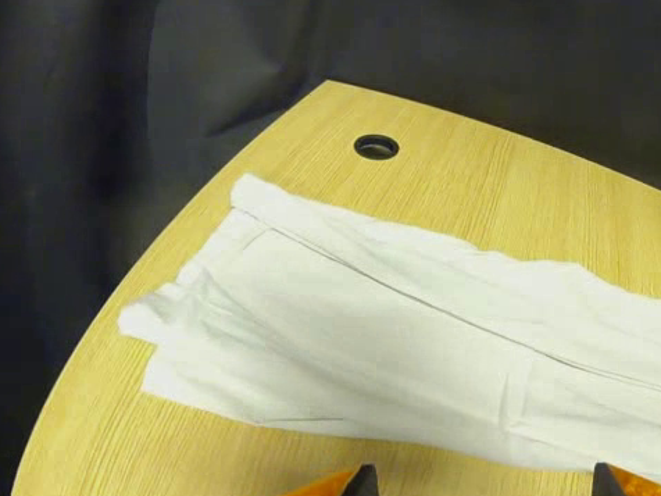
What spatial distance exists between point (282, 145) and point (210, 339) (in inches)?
13.00

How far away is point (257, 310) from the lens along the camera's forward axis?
0.40m

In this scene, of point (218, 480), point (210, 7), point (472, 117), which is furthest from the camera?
point (472, 117)

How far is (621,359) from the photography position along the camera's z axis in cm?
35.8

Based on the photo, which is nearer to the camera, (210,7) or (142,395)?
(142,395)

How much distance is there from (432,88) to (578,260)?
1.191ft

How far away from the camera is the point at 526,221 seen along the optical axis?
0.51 m

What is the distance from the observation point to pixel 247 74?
612 mm

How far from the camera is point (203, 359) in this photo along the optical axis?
0.36 meters

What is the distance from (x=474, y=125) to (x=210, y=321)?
0.51 meters

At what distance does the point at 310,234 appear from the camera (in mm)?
474

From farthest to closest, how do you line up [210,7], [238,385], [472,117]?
1. [472,117]
2. [210,7]
3. [238,385]

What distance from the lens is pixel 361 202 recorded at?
0.52 metres

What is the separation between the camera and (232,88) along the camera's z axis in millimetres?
617

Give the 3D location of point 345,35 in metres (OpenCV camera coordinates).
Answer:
(-0.005, -0.357, 0.600)

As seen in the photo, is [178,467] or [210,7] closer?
[178,467]

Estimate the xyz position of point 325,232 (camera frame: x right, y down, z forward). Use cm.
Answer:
(-0.6, -1.8, 47.5)

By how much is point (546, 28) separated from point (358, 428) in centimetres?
54.7

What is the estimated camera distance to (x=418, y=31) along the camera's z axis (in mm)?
548

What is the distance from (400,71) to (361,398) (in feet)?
1.72

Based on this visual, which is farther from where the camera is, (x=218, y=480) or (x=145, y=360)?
(x=145, y=360)

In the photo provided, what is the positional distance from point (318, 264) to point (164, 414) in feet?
0.72

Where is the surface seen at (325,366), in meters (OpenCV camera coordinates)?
(-0.008, 0.110, 0.362)
